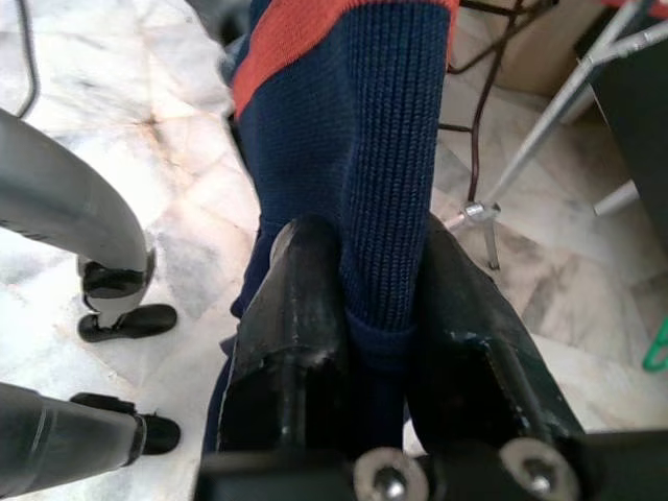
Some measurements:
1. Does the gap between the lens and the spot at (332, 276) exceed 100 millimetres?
No
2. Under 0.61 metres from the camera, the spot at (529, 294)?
No
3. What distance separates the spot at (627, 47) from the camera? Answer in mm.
Approximately 553 millimetres
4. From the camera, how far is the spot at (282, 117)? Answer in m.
Approximately 0.109 metres
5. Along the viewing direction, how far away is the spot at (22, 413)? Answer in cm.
Approximately 32.7 centimetres
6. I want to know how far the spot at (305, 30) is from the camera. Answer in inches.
Approximately 3.5 inches
